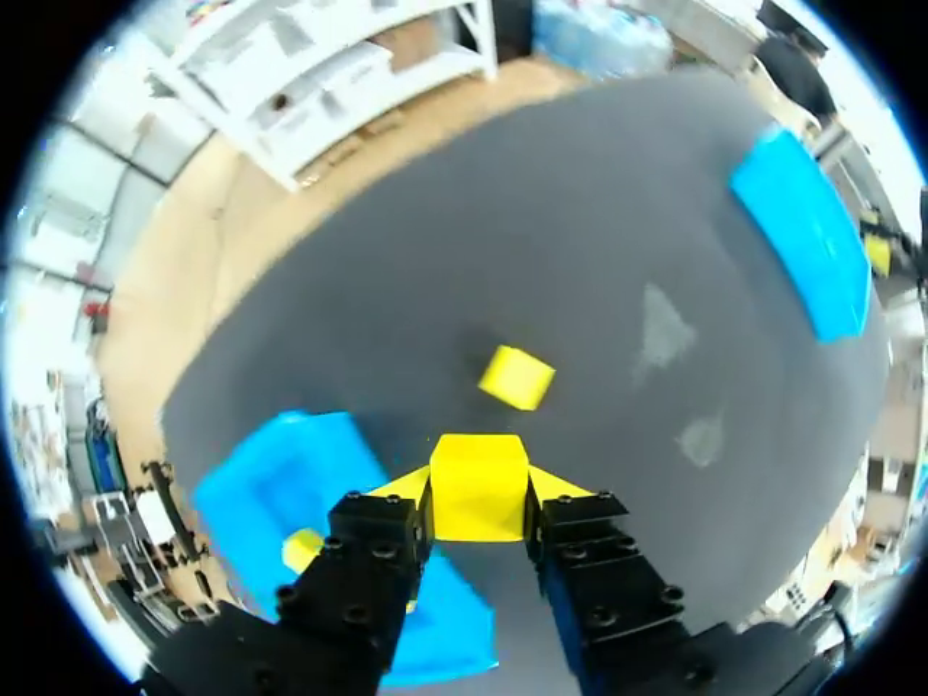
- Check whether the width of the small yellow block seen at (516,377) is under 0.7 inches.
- nope
